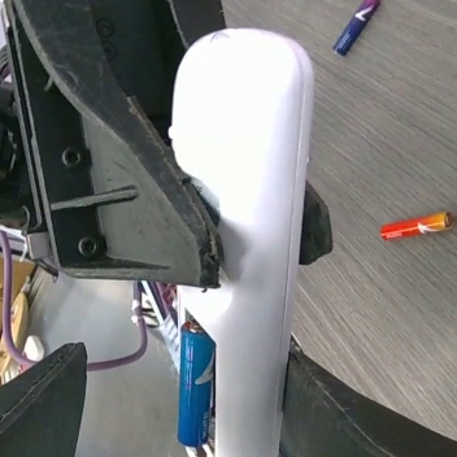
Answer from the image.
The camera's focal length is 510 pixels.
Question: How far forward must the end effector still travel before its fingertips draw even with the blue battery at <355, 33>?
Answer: 11.9 inches

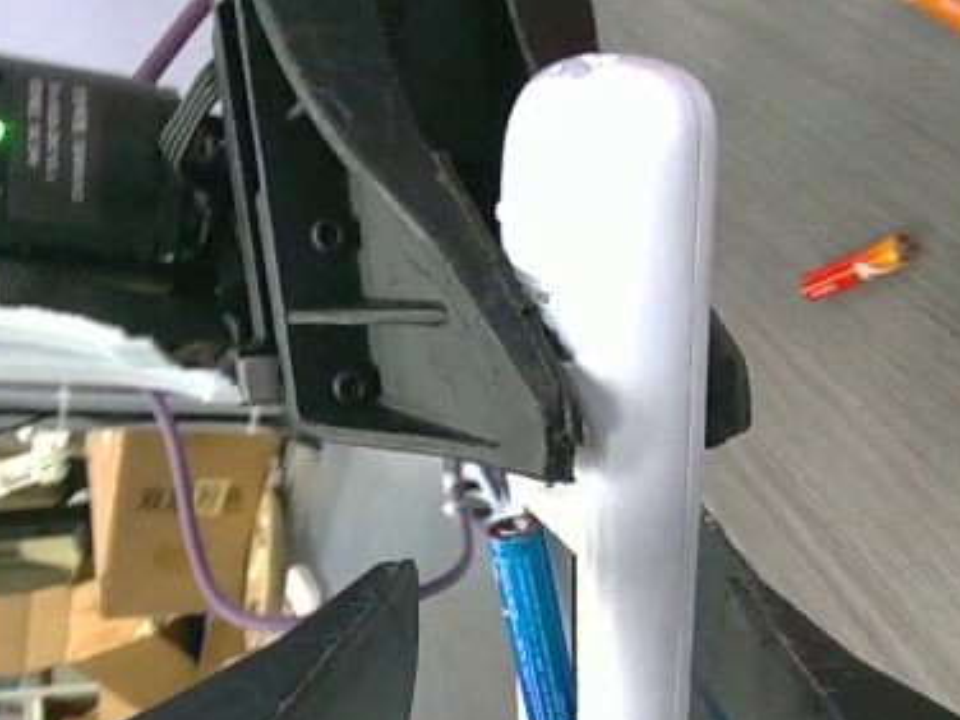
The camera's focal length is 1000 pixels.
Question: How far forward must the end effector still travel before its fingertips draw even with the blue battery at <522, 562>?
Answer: 0.7 inches

